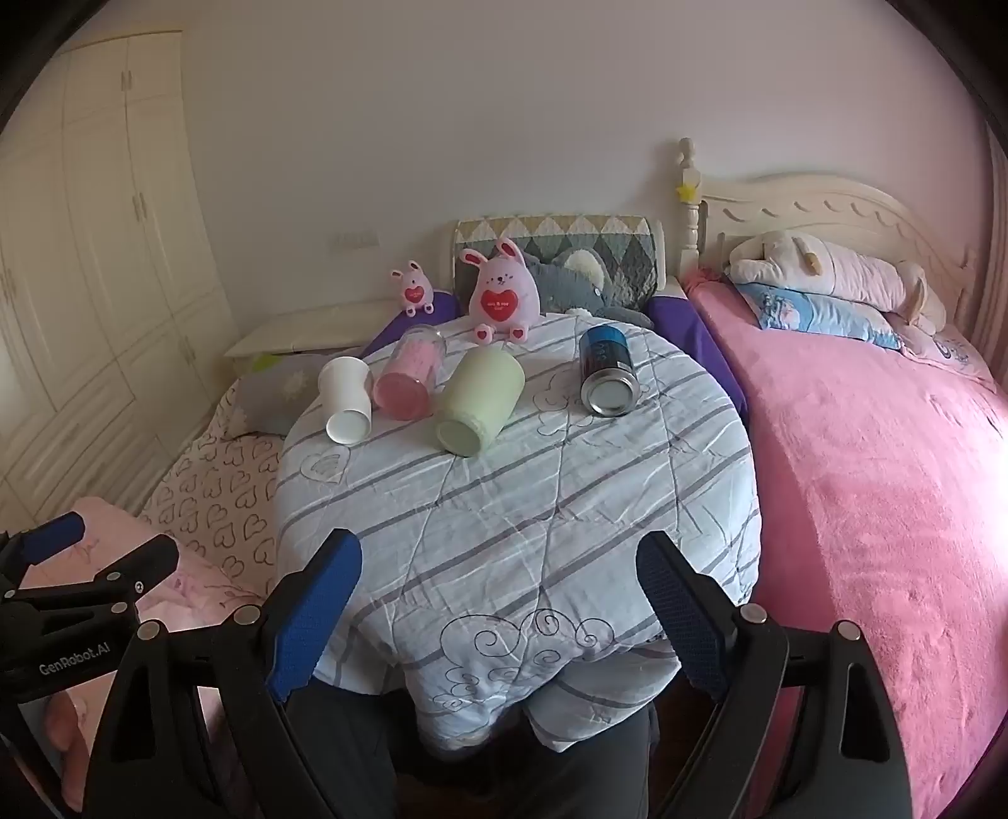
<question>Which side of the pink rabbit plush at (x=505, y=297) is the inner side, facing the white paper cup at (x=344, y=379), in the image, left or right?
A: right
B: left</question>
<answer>B</answer>
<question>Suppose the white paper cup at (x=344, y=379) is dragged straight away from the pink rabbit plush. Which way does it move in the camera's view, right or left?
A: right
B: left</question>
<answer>B</answer>
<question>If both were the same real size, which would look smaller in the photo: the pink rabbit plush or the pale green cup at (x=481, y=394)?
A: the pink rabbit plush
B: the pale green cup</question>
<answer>A</answer>
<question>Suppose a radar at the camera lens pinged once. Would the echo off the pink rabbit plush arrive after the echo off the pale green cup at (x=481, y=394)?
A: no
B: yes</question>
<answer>B</answer>
